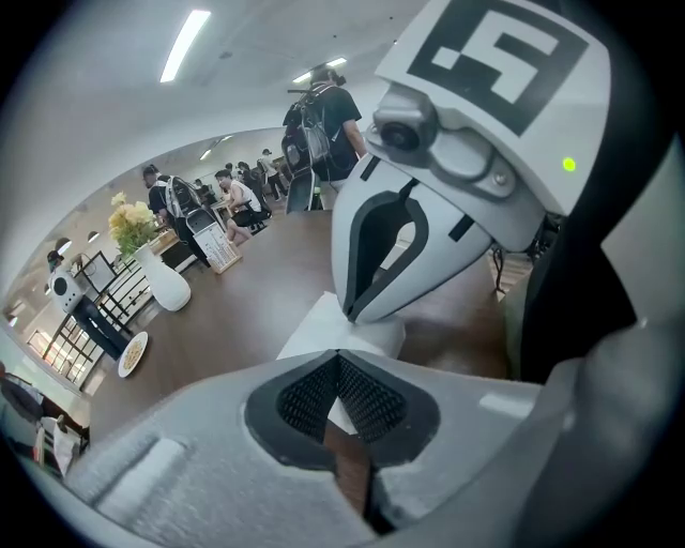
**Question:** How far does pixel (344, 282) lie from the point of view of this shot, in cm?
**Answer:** 12.5

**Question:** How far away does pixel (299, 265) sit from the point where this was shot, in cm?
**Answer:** 39.2

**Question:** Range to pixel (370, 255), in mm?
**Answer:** 126

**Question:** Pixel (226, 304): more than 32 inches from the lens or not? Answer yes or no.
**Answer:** no

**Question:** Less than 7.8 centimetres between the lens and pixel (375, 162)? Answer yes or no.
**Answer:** no

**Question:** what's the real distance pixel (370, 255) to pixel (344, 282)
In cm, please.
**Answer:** 3.0

